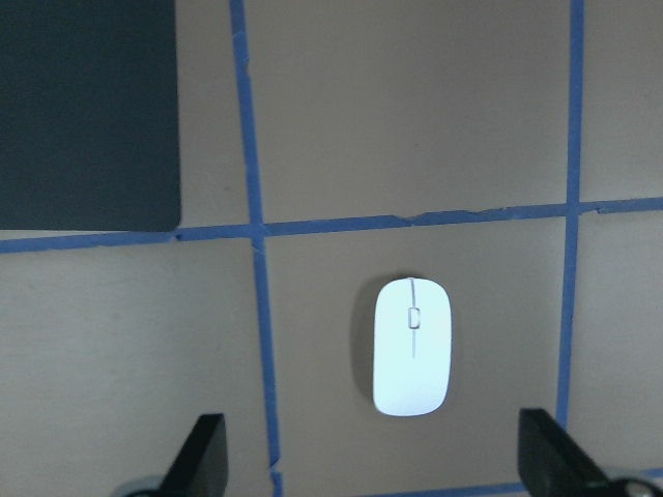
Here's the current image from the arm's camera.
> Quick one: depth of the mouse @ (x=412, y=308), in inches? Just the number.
14.1
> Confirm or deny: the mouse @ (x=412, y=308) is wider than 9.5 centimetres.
no
